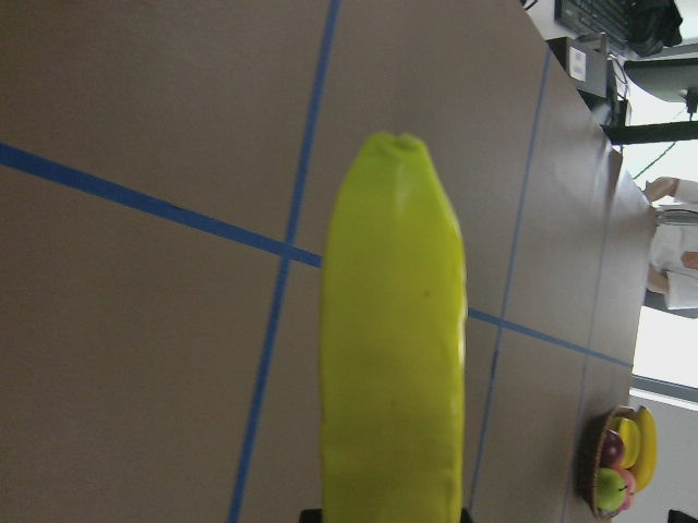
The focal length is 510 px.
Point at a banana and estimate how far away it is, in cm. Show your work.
Pixel: (394, 260)
Opposite edges: (321, 327), (463, 329)
Span in the image = sqrt((463 - 321)^2 + (329 - 327)^2) = 142 px
True span: about 3.0 cm
Depth = focal length * true span / span in the image = 510 * 3.0 / 142 = 10.8 cm
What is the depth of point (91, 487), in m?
0.288
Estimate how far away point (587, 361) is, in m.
0.863
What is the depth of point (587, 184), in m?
0.786
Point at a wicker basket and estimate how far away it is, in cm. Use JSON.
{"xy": [592, 436], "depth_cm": 92.2}
